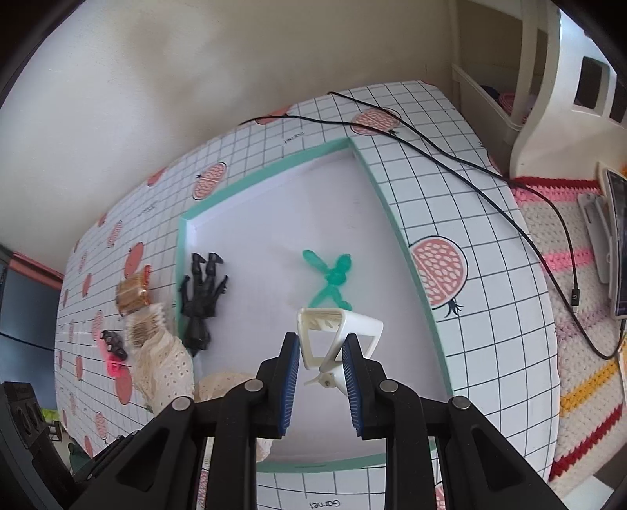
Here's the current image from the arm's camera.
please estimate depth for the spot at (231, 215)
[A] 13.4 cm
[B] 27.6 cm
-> [B]
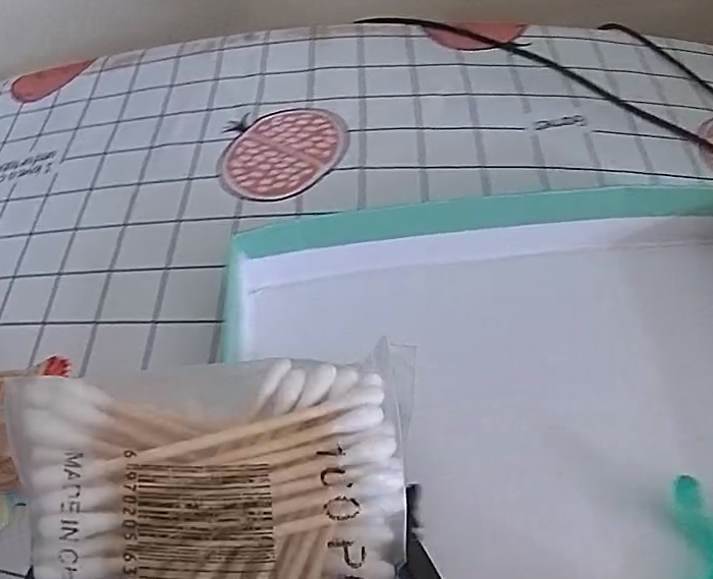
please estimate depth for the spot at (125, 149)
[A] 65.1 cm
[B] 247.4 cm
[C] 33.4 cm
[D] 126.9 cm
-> [C]
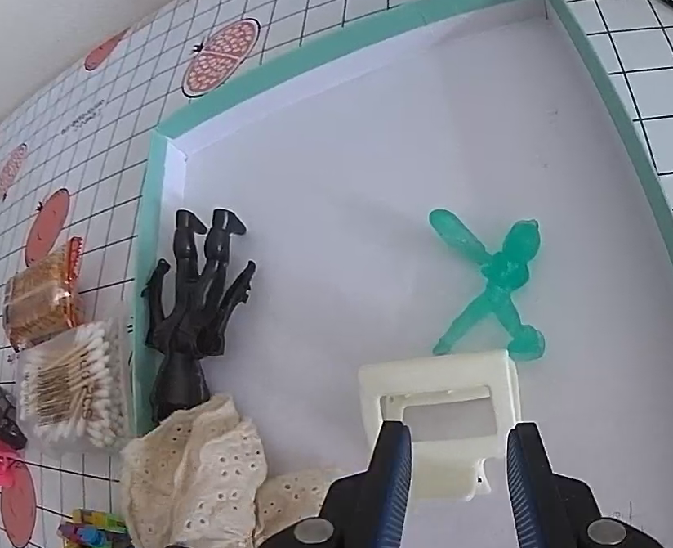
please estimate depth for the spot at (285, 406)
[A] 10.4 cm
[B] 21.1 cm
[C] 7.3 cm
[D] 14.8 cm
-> [B]
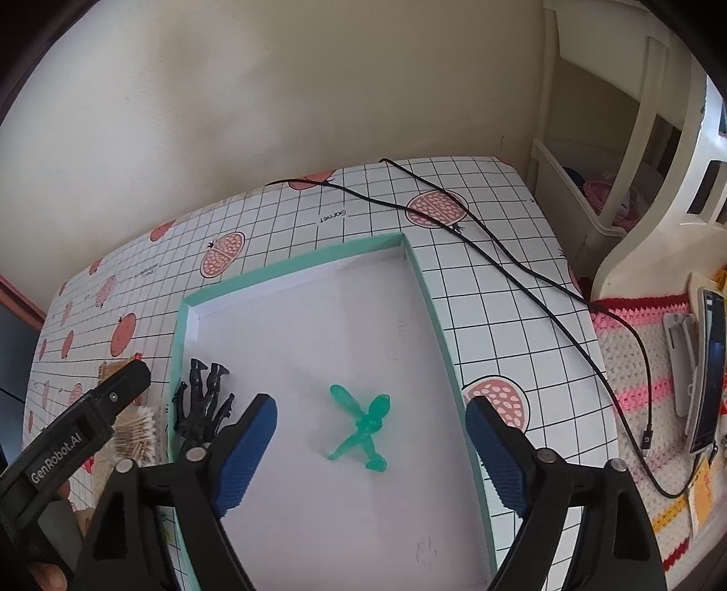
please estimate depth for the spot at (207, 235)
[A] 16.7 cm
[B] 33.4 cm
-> [B]
